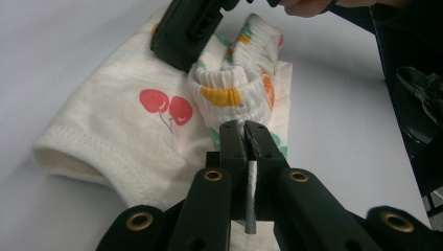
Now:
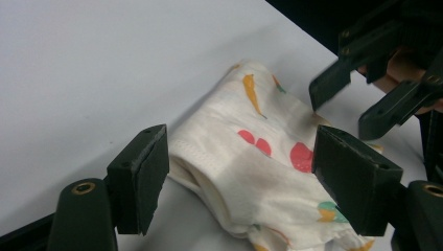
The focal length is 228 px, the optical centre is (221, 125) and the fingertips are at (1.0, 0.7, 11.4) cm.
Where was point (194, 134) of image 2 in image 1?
[73, 113]
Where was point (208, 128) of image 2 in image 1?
[93, 101]
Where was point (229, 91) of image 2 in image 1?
[129, 49]
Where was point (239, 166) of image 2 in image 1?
[138, 141]
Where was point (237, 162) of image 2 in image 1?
[134, 136]
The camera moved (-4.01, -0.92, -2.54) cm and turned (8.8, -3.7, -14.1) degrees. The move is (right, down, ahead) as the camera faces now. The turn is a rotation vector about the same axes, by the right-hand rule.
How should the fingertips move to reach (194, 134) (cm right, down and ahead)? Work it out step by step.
In image 1: (73, 113)
Lens distortion: small
Corrected for the turn = (73, 113) rotated by (-8.8, 3.7, 14.1) degrees = (97, 115)
Disparity in x = 97 - 194 = -97 px
Pixels from centre = 97 - 221 = -124 px
Depth = (focal length * move right - pixels from centre * move ahead) / disparity = (228 * (-4.01) - (-124) * (-2.54)) / (-97) = (-914.28 - 314.96) / (-97) = -1229.24 / (-97) = 12.7 cm
Right of the camera = (x - centre x) * depth / focal length = (194 - 221) * 12.7 / 228 = -1.5 cm
Down from the camera = (y - centre y) * depth / focal length = (134 - 125) * 12.7 / 228 = 0.5 cm
Offset = (right, down, depth) - fingertips = (-1.5, 0.5, 12.7) - (1.0, 0.7, 11.4) = (-2.5, -0.2, 1.3) cm
Would the fingertips close on that exact spot? maybe
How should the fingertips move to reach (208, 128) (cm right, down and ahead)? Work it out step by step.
In image 1: (93, 101)
Lens distortion: small
Corrected for the turn = (93, 101) rotated by (-8.8, 3.7, 14.1) degrees = (118, 109)
Disparity in x = 118 - 208 = -90 px
Pixels from centre = 118 - 221 = -103 px
Depth = (focal length * move right - pixels from centre * move ahead) / disparity = (228 * (-4.01) - (-103) * (-2.54)) / (-90) = (-914.28 - 261.62) / (-90) = -1175.9 / (-90) = 13.1 cm
Right of the camera = (x - centre x) * depth / focal length = (208 - 221) * 13.1 / 228 = -0.7 cm
Down from the camera = (y - centre y) * depth / focal length = (128 - 125) * 13.1 / 228 = 0.2 cm
Offset = (right, down, depth) - fingertips = (-0.7, 0.2, 13.1) - (1.0, 0.7, 11.4) = (-1.7, -0.5, 1.7) cm
Would the fingertips close on that exact spot? no
